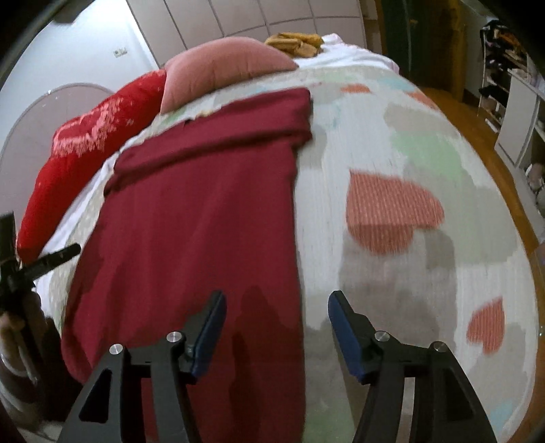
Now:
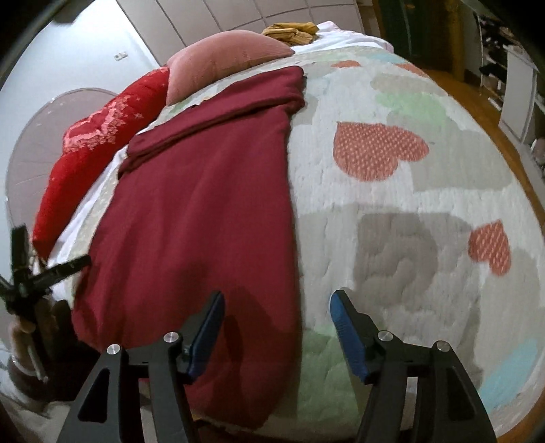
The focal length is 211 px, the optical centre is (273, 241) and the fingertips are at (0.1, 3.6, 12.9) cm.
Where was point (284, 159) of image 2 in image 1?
[290, 216]
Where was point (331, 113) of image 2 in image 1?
[342, 156]
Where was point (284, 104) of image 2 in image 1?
[289, 136]
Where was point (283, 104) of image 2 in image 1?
[288, 137]
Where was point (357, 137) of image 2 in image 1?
[371, 194]
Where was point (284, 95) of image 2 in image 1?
[289, 126]
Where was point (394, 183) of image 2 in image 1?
[408, 261]
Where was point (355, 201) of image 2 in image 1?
[366, 286]
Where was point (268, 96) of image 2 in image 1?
[272, 125]
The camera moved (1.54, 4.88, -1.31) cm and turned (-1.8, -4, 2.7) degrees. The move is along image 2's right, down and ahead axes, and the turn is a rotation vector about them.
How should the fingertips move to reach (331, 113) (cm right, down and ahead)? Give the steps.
Same point in image 1: (342, 156)
Lens distortion: too large to triangulate
Depth by eye ≈ 20.5 cm
Right of the camera ≈ 6.7 cm
Down from the camera ≈ -14.8 cm
From the fingertips = (right, down, depth) − fingertips = (6.7, -14.8, 20.5) − (0.1, 3.6, 12.9) = (6.6, -18.4, 7.6) cm
Between the fingers? no
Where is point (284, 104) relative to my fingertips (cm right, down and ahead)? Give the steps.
Same point in image 1: (289, 136)
Lens distortion: too large to triangulate
Depth by eye ≈ 23.1 cm
Right of the camera ≈ 1.4 cm
Down from the camera ≈ -17.7 cm
From the fingertips = (right, down, depth) − fingertips = (1.4, -17.7, 23.1) − (0.1, 3.6, 12.9) = (1.3, -21.3, 10.2) cm
Between the fingers? no
